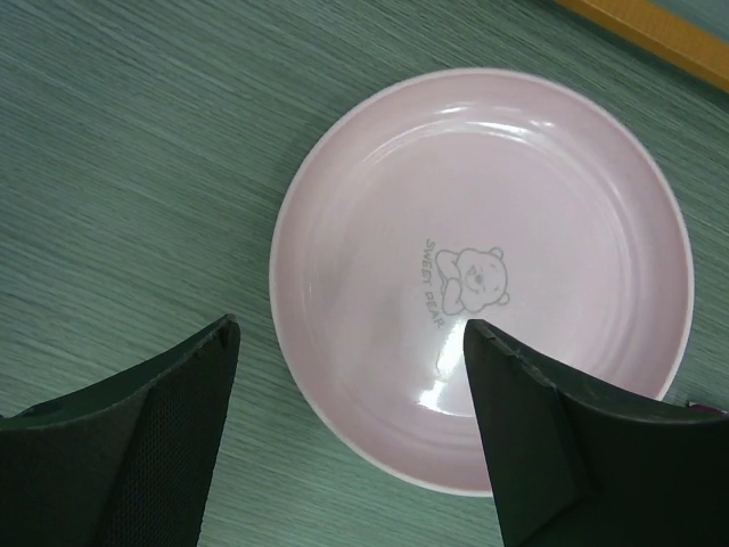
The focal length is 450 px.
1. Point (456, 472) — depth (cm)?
Relative to the camera, point (456, 472) sits at a depth of 21.3 centimetres.
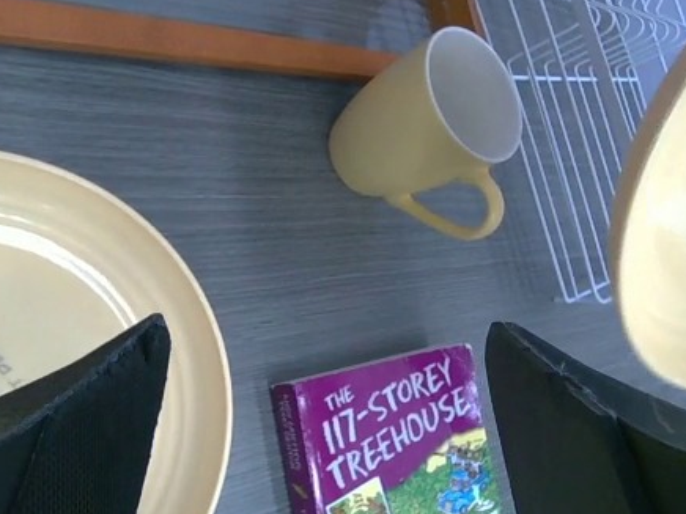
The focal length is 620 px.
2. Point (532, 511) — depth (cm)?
Relative to the camera, point (532, 511) sits at a depth of 11.4 centimetres.
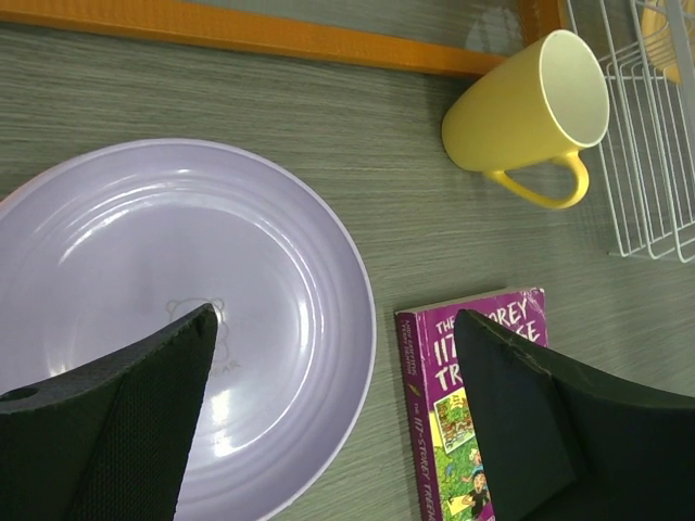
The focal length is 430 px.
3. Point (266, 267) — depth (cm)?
Relative to the camera, point (266, 267) sits at a depth of 25.2 centimetres.
